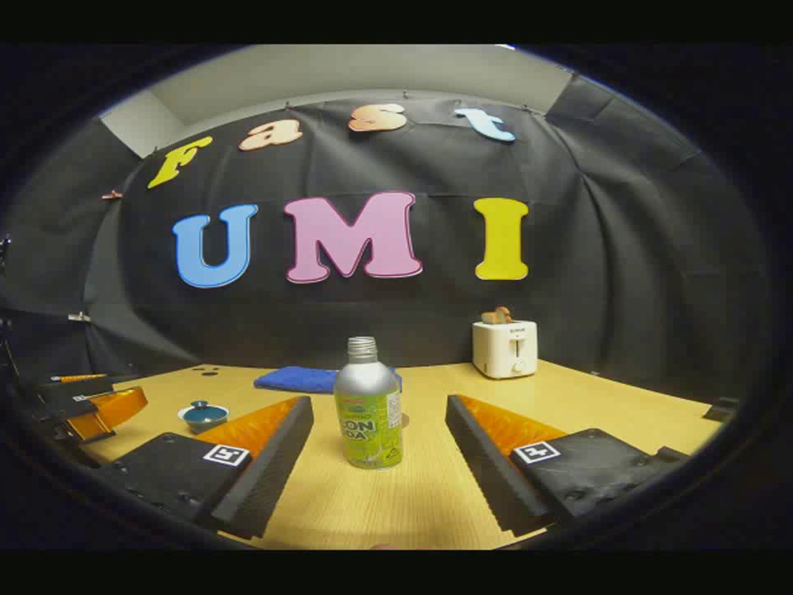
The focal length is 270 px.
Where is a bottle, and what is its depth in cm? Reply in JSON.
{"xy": [367, 406], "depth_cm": 23.8}
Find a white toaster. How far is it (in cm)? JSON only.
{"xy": [505, 347], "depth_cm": 55.2}
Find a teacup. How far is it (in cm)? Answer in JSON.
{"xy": [205, 416], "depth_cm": 31.5}
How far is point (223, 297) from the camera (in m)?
0.75
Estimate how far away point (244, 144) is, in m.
0.66
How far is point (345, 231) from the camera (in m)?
0.70
